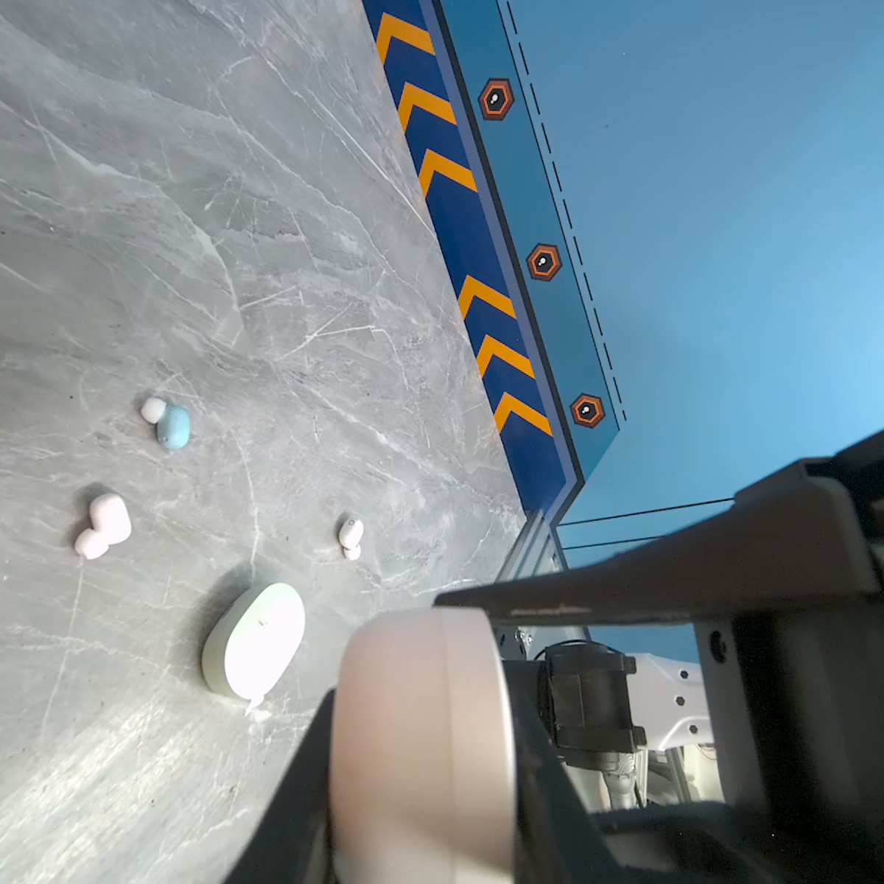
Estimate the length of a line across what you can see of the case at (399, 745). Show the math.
Real size ≈ 2.6 cm
Edges: (330, 745), (513, 745)
Apparent size = 513 - 330 = 183 px
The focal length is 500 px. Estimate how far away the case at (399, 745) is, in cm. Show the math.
Depth = focal length * real size / apparent size = 500 * 2.6 / 183 = 7.1 cm
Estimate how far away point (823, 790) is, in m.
0.101
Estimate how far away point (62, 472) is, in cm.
22.2
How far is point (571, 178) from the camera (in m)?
0.617
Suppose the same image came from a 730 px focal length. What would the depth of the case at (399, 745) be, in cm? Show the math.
Depth = focal length * real size / apparent size = 730 * 2.6 / 183 = 10.4 cm
